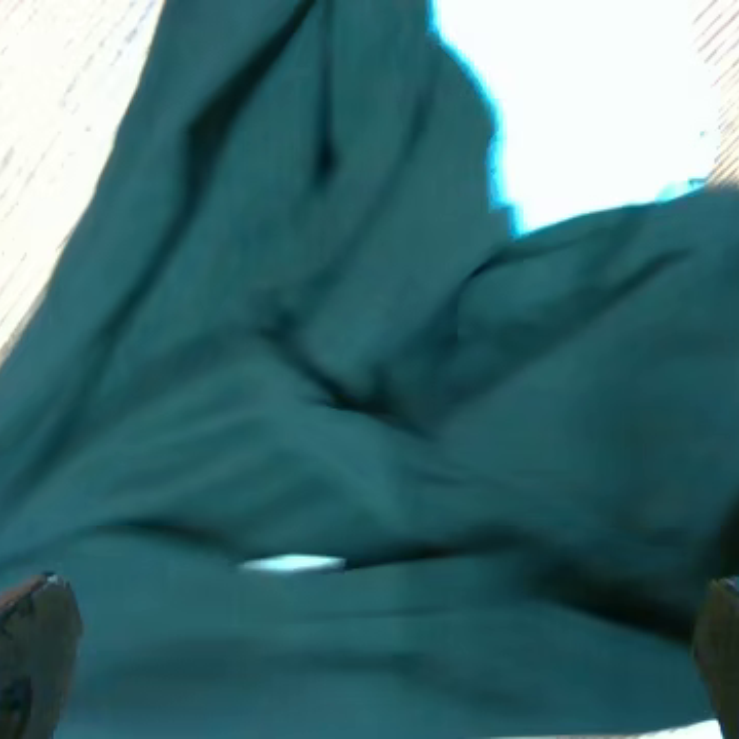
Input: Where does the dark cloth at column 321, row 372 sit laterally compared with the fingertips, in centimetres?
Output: I'd say 3.1 centimetres left.
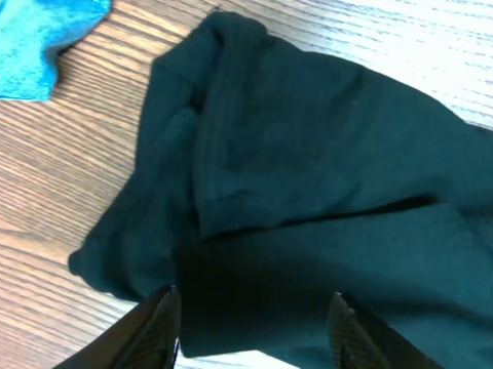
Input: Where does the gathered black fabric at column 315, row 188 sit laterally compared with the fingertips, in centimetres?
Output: I'd say 3.4 centimetres right.
